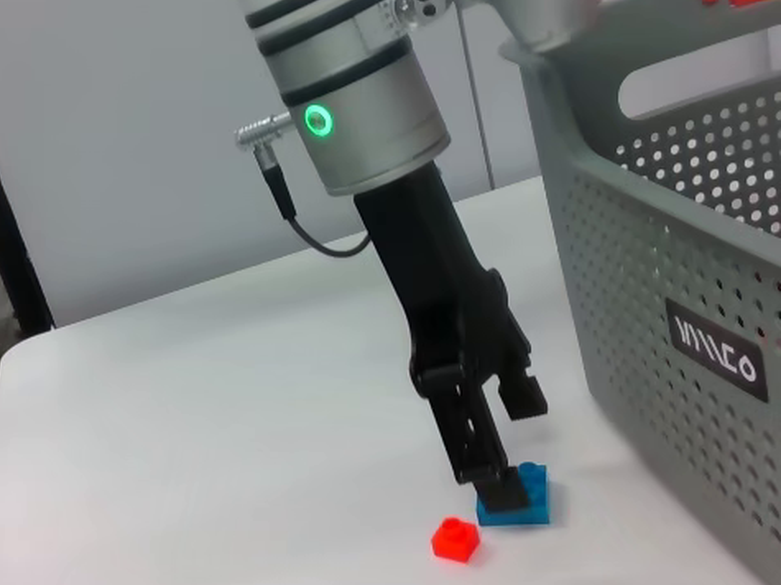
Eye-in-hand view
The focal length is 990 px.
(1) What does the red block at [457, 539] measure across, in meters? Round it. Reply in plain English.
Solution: That'd be about 0.02 meters.
